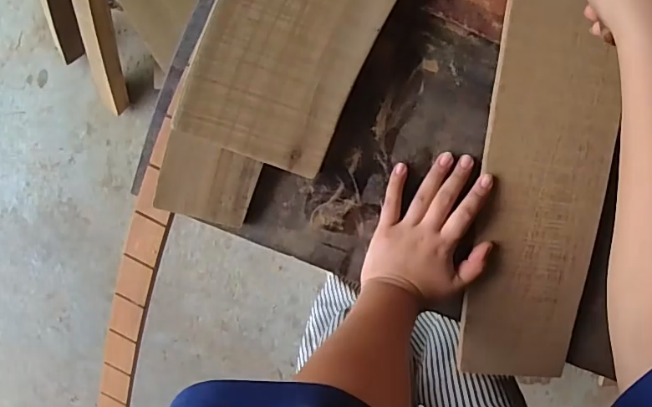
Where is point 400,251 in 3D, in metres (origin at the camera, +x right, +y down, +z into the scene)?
(0.070, 0.045, 0.479)

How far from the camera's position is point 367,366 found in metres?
0.31

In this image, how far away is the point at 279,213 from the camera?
519mm

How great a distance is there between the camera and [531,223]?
0.47m

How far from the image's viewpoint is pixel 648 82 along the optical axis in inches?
10.12

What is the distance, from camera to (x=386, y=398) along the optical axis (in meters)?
0.29

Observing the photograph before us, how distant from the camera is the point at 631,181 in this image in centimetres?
28.0

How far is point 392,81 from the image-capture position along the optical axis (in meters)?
0.48

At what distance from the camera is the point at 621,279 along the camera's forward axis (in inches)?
11.36

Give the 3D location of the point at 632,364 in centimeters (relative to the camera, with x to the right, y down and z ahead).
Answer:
(19.5, 10.0, 27.4)

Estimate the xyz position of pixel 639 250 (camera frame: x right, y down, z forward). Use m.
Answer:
(0.190, 0.023, 0.272)

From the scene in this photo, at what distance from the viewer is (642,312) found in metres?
0.27
